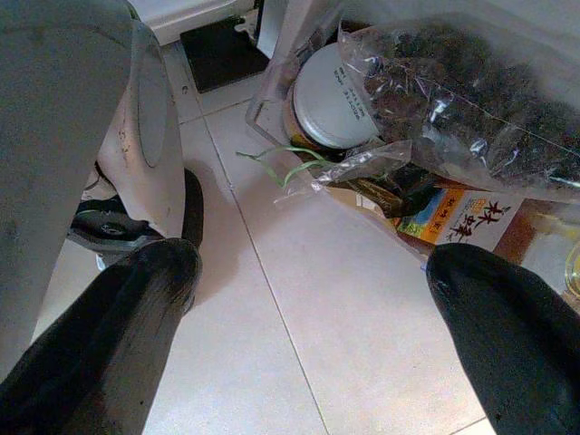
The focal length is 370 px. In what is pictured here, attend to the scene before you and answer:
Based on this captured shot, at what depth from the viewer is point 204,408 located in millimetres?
539

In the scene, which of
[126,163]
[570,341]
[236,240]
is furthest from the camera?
[236,240]

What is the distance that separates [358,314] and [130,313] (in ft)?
1.711

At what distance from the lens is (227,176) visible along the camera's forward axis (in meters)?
0.544

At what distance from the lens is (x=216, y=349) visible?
21.15 inches

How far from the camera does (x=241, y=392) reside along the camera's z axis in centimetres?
54.3

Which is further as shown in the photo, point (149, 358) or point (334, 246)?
point (334, 246)

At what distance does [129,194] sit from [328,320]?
1.313 ft

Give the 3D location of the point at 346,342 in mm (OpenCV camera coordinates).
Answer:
(86, 193, 553)

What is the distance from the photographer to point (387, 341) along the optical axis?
0.558 meters

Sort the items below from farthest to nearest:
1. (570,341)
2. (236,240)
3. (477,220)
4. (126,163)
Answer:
(236,240), (477,220), (126,163), (570,341)

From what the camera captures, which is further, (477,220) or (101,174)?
(477,220)

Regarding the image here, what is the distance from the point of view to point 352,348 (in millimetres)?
554

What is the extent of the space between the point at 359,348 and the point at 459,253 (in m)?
0.510

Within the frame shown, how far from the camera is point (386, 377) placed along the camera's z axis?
56.0 cm

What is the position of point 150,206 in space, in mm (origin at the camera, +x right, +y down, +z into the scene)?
(-93, -5, 244)

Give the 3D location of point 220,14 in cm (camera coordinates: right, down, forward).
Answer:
(-8.9, -25.6, 46.6)

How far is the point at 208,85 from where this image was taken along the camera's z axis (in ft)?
1.754

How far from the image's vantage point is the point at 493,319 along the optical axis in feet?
0.239

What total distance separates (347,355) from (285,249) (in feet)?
0.615

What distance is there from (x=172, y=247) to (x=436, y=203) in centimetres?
26.7

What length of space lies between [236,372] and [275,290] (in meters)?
0.135

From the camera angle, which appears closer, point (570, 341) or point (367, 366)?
point (570, 341)
